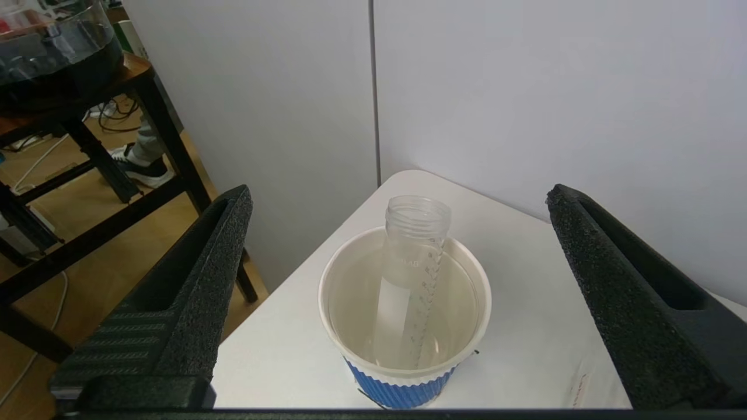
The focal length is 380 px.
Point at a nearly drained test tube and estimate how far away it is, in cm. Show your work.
Location: (416, 276)
Edges: (381, 279), (435, 285)
Span in the image = √((435 − 381)² + (285 − 279)²) = 54 px
True span ≈ 2.9 cm
Depth = focal length × true span ÷ span in the image = 380 × 2.9 ÷ 54 = 20.4 cm
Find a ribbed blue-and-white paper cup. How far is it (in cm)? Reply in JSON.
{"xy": [400, 388], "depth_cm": 17.7}
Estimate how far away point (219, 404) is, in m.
0.245
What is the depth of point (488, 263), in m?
0.312
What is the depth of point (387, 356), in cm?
17.9
